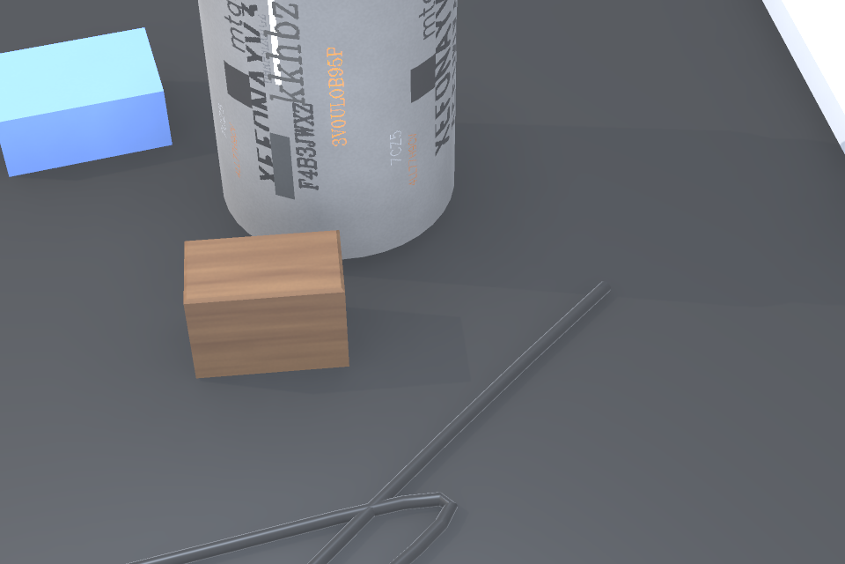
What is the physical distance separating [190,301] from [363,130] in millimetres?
64

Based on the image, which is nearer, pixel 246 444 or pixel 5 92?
pixel 246 444

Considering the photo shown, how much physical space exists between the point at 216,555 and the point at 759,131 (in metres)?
0.225

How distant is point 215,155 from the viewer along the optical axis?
469 mm

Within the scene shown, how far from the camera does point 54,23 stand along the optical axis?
518 mm

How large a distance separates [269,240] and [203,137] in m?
0.089

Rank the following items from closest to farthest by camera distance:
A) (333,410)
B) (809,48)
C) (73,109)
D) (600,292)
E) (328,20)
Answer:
(328,20)
(333,410)
(600,292)
(73,109)
(809,48)

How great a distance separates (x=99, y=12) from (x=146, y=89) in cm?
7.9

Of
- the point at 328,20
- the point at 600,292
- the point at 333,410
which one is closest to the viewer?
the point at 328,20

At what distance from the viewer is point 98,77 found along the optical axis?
1.514 feet

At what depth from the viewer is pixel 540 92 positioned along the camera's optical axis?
49.0 cm

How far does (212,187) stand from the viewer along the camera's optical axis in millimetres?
458

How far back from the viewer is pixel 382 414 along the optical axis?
0.395 meters

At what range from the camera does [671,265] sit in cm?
43.4

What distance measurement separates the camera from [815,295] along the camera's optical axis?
1.395 ft

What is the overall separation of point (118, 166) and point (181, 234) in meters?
0.039

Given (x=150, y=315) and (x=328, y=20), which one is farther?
(x=150, y=315)

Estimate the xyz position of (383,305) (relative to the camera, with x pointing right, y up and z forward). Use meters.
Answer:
(-0.011, -0.007, 0.423)

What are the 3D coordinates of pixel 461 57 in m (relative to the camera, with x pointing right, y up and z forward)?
(0.013, 0.075, 0.503)

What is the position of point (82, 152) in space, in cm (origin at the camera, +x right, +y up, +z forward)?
(-10.5, 4.0, 46.4)

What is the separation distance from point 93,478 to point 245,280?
6.3cm

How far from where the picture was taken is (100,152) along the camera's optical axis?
1.528 feet

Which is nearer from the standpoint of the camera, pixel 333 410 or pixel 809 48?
pixel 333 410
